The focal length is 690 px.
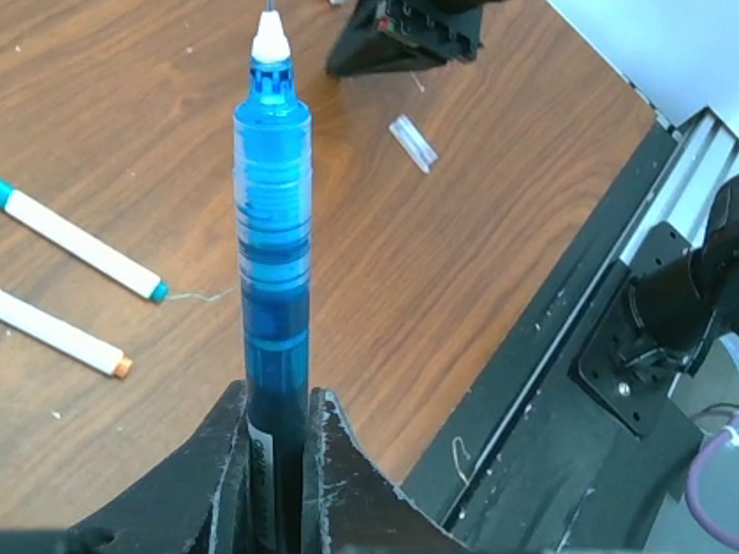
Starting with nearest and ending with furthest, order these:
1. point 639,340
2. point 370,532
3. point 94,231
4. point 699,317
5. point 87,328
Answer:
point 370,532
point 87,328
point 94,231
point 699,317
point 639,340

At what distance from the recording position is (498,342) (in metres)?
0.465

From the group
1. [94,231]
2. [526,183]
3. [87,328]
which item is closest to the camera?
[87,328]

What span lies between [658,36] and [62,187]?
1.957 ft

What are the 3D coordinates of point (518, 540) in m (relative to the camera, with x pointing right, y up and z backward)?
(0.087, -0.155, -0.405)

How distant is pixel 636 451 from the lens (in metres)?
0.475

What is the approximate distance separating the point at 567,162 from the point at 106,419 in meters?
0.425

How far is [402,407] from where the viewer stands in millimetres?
409

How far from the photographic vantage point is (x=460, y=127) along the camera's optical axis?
0.539m

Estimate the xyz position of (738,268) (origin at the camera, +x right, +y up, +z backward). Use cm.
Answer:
(22.1, 0.5, -42.6)

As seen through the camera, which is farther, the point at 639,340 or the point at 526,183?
the point at 526,183

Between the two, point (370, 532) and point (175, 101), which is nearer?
point (370, 532)

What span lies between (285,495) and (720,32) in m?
0.706

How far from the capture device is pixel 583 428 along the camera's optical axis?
46.3cm

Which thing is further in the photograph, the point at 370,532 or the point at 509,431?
the point at 509,431

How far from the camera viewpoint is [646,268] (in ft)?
1.836

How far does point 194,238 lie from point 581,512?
0.290m

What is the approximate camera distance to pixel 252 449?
11.1cm

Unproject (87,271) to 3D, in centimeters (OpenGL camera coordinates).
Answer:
(-14.9, 0.3, -35.1)

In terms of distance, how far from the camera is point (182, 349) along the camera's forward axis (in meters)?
0.358

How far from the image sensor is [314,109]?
1.554 ft

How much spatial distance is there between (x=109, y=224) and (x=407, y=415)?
202 mm

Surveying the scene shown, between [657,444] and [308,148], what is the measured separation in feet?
1.540
